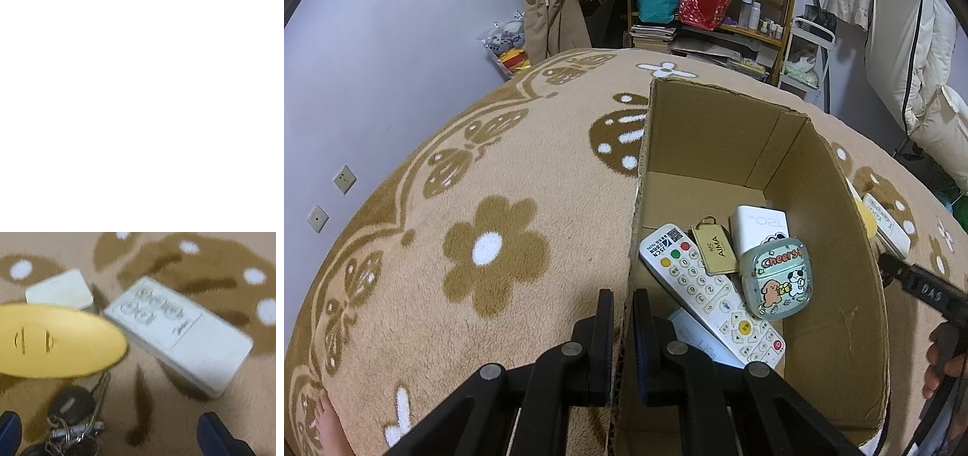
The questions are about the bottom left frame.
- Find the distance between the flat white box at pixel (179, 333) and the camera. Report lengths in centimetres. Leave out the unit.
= 17.4
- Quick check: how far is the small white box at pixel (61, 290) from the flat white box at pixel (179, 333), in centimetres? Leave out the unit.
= 9.8
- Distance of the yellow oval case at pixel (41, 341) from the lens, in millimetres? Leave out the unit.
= 169
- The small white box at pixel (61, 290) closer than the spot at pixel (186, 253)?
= yes
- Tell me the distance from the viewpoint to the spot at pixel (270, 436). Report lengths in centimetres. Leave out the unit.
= 14.3
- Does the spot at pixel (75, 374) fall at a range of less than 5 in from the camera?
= no
